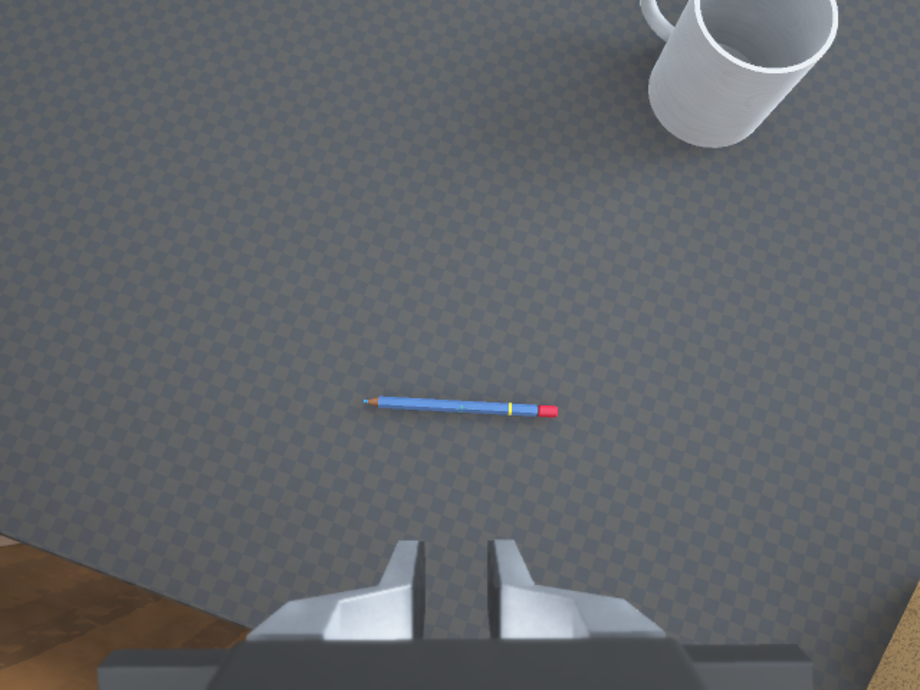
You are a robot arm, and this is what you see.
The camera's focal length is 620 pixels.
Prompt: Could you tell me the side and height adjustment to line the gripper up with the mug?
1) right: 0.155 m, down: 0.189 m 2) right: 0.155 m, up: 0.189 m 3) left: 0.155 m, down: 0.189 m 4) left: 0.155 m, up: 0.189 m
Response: 2)

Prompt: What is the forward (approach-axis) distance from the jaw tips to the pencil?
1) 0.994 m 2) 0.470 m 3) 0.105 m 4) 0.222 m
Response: 4)

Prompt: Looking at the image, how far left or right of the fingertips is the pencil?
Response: Right: 0.005 m.

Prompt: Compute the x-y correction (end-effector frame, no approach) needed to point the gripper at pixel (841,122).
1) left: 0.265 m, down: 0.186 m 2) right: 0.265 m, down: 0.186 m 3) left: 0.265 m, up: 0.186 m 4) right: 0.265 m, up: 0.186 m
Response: 4)

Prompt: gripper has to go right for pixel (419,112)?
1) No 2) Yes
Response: 1)

